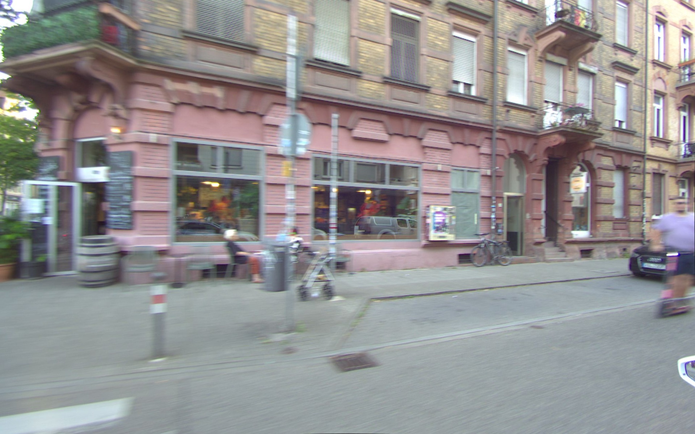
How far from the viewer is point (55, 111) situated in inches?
324

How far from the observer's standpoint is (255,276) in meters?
8.02

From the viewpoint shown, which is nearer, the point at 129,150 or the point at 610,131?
the point at 129,150

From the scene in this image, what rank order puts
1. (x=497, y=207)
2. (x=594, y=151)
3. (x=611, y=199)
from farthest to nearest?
(x=611, y=199) → (x=594, y=151) → (x=497, y=207)

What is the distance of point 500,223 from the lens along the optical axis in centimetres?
1215

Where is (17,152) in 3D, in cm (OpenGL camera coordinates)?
(-2937, 571, -3147)

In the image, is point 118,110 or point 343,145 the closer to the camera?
point 118,110

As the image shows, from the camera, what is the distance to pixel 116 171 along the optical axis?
7560 mm

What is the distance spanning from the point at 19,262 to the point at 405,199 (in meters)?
9.75

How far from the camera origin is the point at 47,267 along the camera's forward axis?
7941 millimetres

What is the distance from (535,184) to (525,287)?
250 inches

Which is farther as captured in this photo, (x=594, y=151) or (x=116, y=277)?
(x=594, y=151)

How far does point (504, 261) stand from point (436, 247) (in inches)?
102

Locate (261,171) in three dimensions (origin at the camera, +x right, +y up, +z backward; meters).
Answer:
(-2.15, 1.12, -8.63)

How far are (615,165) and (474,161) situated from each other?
28.4ft

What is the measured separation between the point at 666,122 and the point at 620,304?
1599 cm

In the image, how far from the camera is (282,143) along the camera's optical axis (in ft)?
16.4

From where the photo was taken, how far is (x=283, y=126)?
4.96m

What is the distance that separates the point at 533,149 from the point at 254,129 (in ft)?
32.8

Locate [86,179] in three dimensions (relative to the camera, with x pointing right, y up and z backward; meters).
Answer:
(-6.24, 0.92, -8.42)

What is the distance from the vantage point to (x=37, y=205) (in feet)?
25.9

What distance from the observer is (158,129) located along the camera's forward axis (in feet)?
25.1

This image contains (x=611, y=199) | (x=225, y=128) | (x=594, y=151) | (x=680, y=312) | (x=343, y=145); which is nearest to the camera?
(x=680, y=312)
